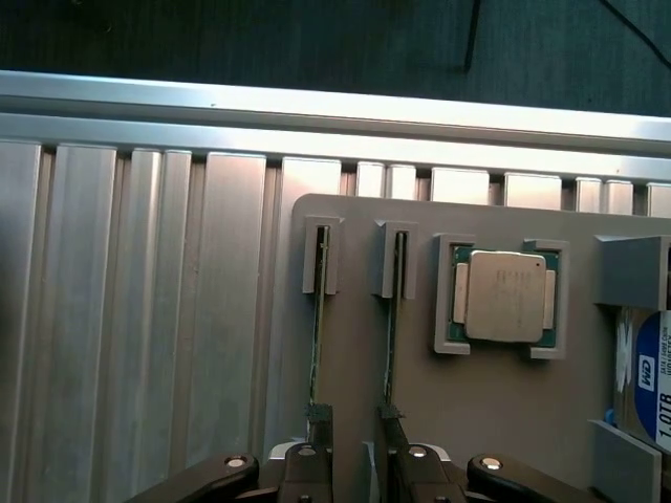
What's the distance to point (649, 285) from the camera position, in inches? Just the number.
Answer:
7.1
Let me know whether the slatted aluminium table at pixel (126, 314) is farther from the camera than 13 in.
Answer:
no
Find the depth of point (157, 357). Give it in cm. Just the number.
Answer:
21.5
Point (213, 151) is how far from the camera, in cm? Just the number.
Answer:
22.0
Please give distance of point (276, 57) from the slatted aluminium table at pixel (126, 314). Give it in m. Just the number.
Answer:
1.009
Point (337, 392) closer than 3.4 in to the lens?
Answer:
no
